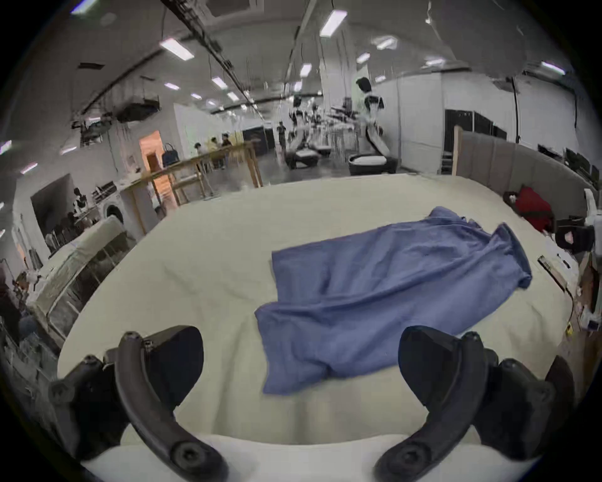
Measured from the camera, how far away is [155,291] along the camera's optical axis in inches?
14.24

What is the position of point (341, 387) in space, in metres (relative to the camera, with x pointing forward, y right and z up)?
(0.174, 0.052, -0.186)

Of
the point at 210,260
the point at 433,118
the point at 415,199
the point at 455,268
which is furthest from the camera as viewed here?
the point at 433,118

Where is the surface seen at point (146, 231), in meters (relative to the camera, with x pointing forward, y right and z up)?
(1.797, -2.063, 0.138)

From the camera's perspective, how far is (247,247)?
49.4 cm

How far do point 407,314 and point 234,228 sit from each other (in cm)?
59.0

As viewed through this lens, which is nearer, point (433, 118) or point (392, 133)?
point (433, 118)

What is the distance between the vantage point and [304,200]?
2.540ft

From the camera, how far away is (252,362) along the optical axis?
213 mm

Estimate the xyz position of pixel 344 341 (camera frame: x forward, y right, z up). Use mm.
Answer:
(222, 61, -142)

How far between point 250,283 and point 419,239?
0.426m

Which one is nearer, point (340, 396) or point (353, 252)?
point (340, 396)

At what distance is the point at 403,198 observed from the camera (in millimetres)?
685

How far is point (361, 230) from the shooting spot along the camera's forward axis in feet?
1.606

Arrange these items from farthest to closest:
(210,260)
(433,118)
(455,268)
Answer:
(433,118), (210,260), (455,268)

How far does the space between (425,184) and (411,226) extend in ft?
2.115

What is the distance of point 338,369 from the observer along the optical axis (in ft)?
0.627

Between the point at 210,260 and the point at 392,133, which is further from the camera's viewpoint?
the point at 392,133

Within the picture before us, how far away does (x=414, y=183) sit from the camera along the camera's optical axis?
880mm

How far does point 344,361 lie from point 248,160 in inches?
70.23

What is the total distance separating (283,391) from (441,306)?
0.283 m

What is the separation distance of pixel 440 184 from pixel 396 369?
43.88 inches

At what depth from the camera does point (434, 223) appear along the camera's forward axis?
44.2cm
